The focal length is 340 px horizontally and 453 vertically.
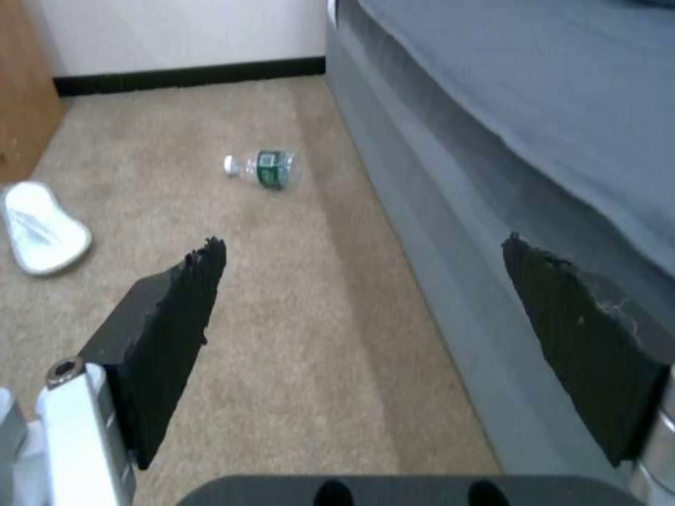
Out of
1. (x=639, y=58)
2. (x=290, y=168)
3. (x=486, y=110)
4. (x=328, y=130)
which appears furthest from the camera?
(x=328, y=130)

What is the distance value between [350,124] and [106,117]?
0.706 meters

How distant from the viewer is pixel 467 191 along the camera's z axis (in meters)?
0.403

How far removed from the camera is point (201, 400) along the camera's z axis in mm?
470

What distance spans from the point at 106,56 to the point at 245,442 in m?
1.062

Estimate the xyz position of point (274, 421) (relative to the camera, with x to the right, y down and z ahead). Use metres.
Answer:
(-0.085, 0.168, 0.456)

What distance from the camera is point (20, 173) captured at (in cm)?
77.2

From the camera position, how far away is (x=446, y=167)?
0.445 metres

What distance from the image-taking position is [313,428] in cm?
45.1

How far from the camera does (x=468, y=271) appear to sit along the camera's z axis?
17.10 inches

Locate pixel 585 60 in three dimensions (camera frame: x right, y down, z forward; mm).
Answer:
(310, -182, 428)

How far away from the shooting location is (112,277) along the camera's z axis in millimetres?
607

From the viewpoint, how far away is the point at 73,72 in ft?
3.425

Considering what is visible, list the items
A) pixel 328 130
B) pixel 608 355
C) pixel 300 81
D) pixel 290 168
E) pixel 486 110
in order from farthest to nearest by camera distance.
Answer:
pixel 300 81 > pixel 328 130 > pixel 290 168 > pixel 486 110 > pixel 608 355

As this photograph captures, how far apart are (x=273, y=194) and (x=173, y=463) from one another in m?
0.469

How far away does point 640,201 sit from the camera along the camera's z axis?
231 millimetres

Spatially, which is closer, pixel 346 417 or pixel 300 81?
pixel 346 417

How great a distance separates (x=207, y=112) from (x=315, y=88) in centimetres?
35.6

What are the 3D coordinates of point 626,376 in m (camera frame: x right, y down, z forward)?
(0.064, 0.020, 0.075)

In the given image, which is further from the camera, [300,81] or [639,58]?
[300,81]

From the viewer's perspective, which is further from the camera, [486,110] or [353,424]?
[353,424]

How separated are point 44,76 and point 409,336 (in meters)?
1.082

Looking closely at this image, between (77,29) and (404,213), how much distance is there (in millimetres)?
1053
